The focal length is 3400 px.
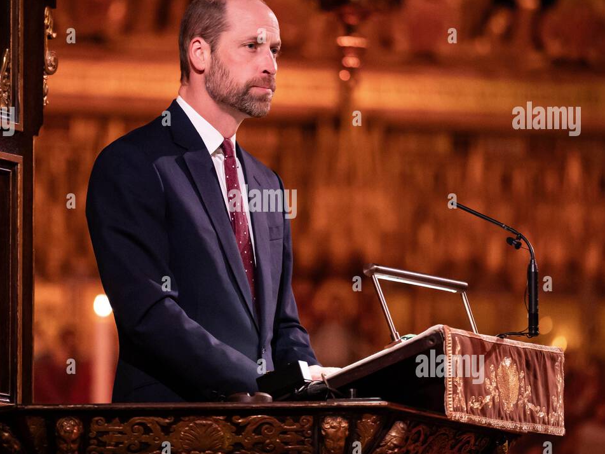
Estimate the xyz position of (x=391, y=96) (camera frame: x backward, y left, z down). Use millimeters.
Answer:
(-22541, -591, -865)

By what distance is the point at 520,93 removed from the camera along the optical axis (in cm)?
2272

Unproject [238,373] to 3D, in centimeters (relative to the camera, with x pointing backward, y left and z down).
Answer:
(-855, 16, 37)

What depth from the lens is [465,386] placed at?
8.09 metres

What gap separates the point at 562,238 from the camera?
73.3ft

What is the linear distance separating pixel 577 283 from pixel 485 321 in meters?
0.73

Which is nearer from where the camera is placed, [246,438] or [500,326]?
[246,438]

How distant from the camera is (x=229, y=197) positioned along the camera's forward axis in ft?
30.9

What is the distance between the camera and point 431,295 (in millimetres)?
22355

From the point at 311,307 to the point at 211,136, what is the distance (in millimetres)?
12617

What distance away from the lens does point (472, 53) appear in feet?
75.6

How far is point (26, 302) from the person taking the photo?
10771 millimetres

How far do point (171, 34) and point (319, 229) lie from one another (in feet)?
5.45

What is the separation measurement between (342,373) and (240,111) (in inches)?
55.2

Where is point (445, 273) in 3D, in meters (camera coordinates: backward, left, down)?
(-22.14, -0.93, 0.30)

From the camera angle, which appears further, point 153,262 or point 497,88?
point 497,88

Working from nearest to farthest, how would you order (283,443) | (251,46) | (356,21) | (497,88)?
(283,443)
(251,46)
(356,21)
(497,88)

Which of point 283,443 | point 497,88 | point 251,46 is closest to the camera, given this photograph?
point 283,443

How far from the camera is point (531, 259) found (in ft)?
28.9

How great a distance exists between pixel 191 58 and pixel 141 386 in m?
1.03

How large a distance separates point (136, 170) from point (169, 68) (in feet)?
43.2

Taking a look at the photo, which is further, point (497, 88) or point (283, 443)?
point (497, 88)

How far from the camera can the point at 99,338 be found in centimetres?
1259
